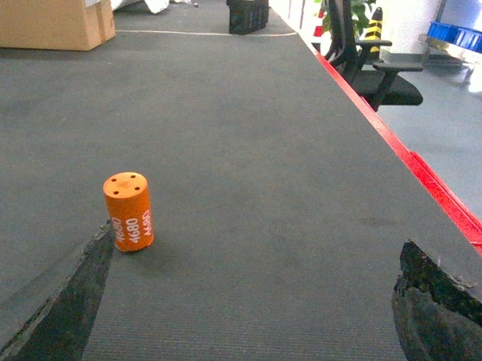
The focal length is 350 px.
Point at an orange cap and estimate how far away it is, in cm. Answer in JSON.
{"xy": [129, 211], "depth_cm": 34.8}
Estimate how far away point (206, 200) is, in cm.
46.5
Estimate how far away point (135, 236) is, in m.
0.37
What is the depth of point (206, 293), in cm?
34.0
